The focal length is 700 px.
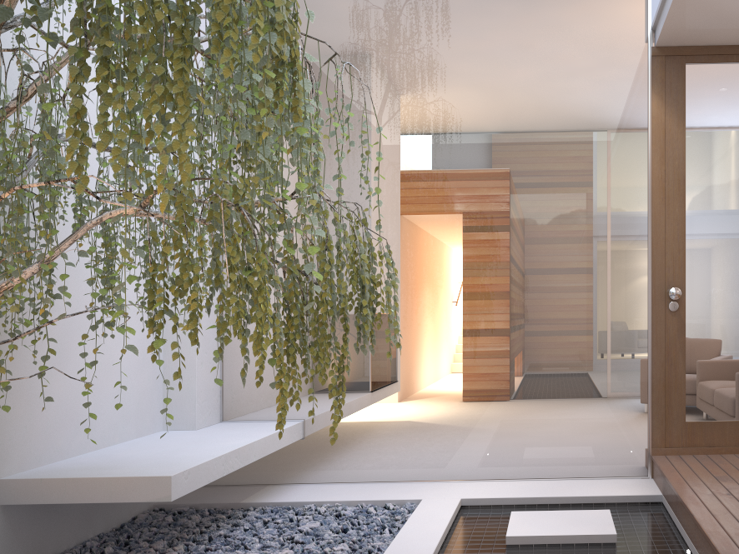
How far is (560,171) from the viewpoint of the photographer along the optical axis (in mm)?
4120

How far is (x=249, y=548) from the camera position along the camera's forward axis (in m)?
3.34

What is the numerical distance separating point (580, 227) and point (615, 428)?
4.04 ft

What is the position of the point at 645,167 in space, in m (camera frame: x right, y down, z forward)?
(1.61, -0.67, 3.99)

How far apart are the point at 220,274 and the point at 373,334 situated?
58cm

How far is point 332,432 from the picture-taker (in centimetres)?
231

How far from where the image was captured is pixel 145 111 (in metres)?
1.60

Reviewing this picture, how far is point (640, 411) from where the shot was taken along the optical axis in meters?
3.91

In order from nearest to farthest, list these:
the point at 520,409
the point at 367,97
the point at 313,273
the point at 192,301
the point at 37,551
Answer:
the point at 313,273 → the point at 192,301 → the point at 37,551 → the point at 520,409 → the point at 367,97

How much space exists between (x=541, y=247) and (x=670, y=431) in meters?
1.36

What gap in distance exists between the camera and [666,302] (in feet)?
12.8

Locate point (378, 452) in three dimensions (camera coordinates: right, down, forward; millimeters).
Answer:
(73, 1060, 4301)

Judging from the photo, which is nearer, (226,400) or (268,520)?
(268,520)

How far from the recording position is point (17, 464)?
3294 mm

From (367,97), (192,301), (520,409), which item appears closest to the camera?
(192,301)

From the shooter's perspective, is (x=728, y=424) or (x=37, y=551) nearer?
(x=37, y=551)

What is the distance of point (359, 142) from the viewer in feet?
14.6

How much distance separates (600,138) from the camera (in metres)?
4.07

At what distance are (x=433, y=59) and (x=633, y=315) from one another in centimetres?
198

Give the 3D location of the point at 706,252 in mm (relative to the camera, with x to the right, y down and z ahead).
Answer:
(1975, -158, 3866)

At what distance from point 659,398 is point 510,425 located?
0.91m

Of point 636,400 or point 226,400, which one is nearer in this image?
point 636,400

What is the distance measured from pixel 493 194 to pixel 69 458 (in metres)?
2.50
